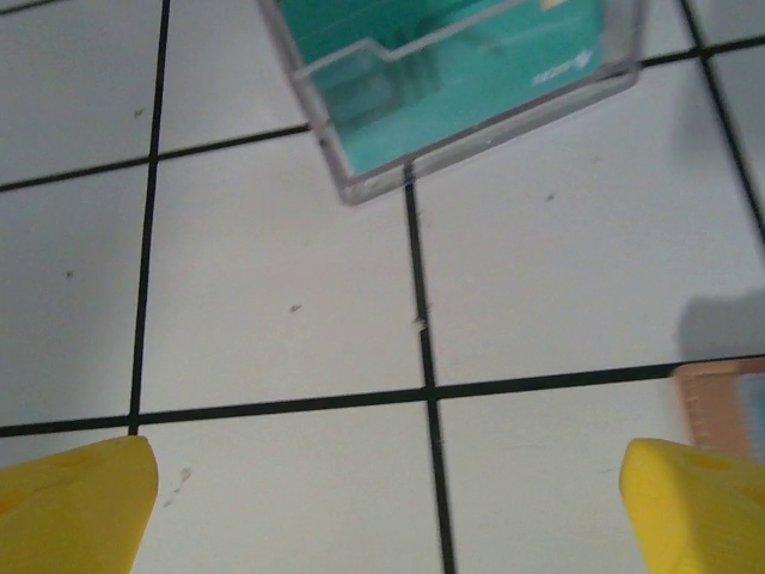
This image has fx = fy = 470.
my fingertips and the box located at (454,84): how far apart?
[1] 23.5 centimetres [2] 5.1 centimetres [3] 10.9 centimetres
[3]
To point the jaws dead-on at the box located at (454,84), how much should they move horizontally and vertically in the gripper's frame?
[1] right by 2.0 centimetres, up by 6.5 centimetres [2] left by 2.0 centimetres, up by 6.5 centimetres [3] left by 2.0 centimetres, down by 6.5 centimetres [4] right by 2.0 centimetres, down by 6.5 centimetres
[1]
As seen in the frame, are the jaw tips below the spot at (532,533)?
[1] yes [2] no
[2]
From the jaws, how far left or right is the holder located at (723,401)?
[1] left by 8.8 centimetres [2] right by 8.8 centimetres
[2]
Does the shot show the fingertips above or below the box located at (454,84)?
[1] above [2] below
[2]
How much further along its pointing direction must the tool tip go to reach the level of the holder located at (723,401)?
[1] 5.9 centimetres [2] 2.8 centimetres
[2]
